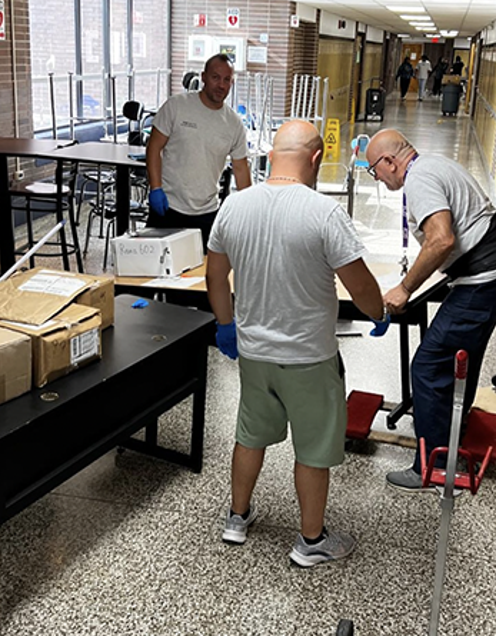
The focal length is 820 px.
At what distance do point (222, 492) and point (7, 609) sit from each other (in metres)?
0.99

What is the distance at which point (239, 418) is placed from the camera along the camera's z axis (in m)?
2.86

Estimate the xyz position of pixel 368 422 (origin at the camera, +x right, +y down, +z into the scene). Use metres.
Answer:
(0.54, 0.47, 3.70)

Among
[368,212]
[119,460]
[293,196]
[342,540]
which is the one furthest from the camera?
[368,212]

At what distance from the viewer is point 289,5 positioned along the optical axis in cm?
1278

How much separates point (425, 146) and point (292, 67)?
395 centimetres

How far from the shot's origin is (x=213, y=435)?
12.6 feet

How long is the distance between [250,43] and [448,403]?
430 inches

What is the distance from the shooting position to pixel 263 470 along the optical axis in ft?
11.6

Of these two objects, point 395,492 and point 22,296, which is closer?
point 22,296

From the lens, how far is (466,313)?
3170 millimetres

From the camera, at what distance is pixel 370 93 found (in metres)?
22.5

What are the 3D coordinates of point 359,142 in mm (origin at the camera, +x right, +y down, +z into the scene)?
(634, -999, 4653)

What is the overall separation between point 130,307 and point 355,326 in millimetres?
2415

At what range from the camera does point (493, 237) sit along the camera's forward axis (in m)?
3.13

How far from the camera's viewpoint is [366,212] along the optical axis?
30.2ft

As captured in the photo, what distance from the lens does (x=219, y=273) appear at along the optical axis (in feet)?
9.06

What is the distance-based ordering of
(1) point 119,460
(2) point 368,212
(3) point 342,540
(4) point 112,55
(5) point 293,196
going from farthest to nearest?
(4) point 112,55 → (2) point 368,212 → (1) point 119,460 → (3) point 342,540 → (5) point 293,196

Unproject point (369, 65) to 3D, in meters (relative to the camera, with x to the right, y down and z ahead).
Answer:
(3.94, -8.20, 26.47)

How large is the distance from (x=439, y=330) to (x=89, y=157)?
3.30 metres

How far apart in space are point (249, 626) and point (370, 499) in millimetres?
925

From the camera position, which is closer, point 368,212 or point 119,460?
point 119,460
